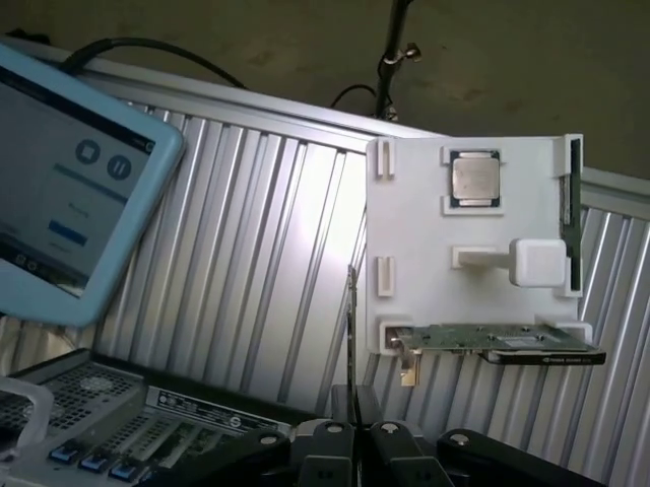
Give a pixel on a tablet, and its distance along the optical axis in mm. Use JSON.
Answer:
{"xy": [61, 183], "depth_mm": 379}

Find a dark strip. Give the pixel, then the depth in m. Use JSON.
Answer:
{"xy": [575, 203], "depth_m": 0.352}

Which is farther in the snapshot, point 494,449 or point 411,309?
point 411,309

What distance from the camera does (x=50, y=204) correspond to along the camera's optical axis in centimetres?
37.9

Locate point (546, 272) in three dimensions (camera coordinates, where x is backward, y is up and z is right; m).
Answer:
(-0.234, -0.014, 0.131)

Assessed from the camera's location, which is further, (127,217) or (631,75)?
(631,75)

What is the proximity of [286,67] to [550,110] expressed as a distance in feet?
2.731

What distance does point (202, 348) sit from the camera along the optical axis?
0.399m

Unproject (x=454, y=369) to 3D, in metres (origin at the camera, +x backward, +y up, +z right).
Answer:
(-0.388, -0.119, 0.127)

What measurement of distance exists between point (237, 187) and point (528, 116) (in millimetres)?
1147

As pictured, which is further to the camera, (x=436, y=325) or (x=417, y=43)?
(x=417, y=43)

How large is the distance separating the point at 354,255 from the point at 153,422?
240mm

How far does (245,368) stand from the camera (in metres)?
0.397

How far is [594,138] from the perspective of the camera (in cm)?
121.2

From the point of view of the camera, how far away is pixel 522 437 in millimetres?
382

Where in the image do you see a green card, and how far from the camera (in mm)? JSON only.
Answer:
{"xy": [498, 343], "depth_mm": 315}

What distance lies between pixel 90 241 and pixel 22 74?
173 millimetres

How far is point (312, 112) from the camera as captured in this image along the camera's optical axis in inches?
15.58

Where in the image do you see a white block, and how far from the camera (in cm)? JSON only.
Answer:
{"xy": [535, 262], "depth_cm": 23.5}

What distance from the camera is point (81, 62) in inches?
15.85

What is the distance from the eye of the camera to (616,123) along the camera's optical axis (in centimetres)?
121.3

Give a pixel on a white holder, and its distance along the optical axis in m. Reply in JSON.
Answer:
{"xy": [416, 232], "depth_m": 0.380}

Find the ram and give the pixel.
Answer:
(351, 325)
